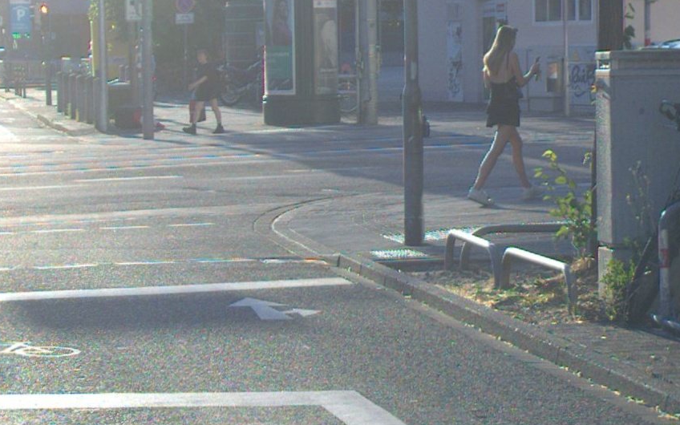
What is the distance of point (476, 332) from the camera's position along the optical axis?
15959mm

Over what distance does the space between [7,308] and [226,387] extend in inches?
178

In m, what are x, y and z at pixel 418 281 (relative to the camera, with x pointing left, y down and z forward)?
(-0.53, 0.46, 18.82)

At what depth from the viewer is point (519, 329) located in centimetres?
1550

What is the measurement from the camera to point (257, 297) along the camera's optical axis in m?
18.1

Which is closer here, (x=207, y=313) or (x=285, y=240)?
(x=207, y=313)

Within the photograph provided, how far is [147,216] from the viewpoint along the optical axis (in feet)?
87.3

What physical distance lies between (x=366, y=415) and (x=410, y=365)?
1.94m

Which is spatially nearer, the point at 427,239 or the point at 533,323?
the point at 533,323

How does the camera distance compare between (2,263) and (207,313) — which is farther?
(2,263)

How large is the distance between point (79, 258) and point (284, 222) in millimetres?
4560

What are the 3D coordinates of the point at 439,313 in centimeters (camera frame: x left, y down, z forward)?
(-61, 62, 1692)

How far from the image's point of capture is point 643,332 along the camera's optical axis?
1493 centimetres

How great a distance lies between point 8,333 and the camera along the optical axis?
15615 mm

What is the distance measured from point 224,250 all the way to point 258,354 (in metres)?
7.85

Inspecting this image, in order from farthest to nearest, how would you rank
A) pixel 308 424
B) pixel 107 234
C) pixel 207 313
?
pixel 107 234
pixel 207 313
pixel 308 424

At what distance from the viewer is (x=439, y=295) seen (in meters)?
17.9

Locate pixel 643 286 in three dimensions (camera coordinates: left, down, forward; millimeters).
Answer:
(-1666, 403, 15124)

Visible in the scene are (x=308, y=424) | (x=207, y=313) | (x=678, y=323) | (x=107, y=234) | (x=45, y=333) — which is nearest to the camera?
(x=308, y=424)

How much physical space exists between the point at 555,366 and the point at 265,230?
1070cm

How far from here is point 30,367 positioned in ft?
45.5

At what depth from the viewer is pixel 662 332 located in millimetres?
14920

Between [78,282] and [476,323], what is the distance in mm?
3768
